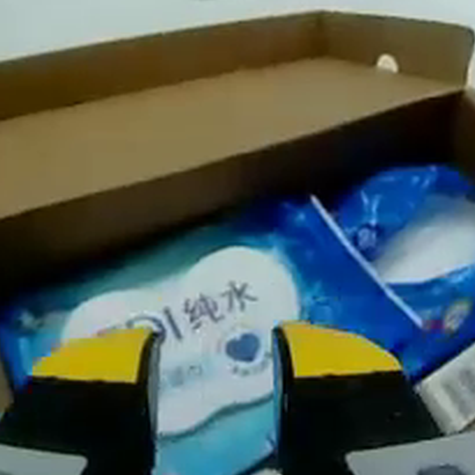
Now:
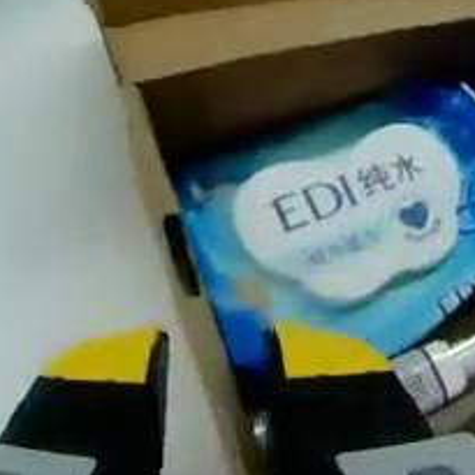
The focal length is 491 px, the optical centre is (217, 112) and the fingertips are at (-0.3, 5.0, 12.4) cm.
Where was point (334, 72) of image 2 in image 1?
[171, 196]
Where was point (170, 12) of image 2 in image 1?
[20, 113]
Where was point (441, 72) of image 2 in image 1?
[291, 184]
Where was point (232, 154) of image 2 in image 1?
[59, 284]
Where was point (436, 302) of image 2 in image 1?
[264, 434]
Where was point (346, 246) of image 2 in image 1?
[168, 382]
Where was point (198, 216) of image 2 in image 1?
[29, 343]
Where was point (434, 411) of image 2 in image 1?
out of view
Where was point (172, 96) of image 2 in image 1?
out of view
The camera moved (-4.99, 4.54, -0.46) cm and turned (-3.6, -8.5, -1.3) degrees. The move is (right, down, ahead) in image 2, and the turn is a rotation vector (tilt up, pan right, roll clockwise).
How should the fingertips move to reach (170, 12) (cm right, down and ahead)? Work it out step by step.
In image 1: (20, 113)
Lens distortion: too large to triangulate
Depth ≈ 33.7 cm
Right of the camera = (x - centre x) × depth / focal length = (170 - 217) × 33.7 / 491 = -3.2 cm
Down from the camera = (y - centre y) × depth / focal length = (12 - 112) × 33.7 / 491 = -6.9 cm
From the fingertips = (right, down, depth) - fingertips = (-3.2, -6.9, 33.7) - (-0.3, 5.0, 12.4) = (-2.9, -11.9, 21.3) cm
Would closing now pinch that exact spot? no
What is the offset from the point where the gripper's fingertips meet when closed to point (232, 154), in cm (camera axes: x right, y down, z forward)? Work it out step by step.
In image 1: (59, 284)
Lens distortion: too large to triangulate
Depth ≈ 22.7 cm
Right of the camera = (x - centre x) × depth / focal length = (232 - 217) × 22.7 / 491 = 0.7 cm
Down from the camera = (y - centre y) × depth / focal length = (154 - 112) × 22.7 / 491 = 1.9 cm
From the fingertips = (right, down, depth) - fingertips = (0.7, 1.9, 22.7) - (-0.3, 5.0, 12.4) = (1.0, -3.1, 10.3) cm
Would closing now pinch that exact spot? no
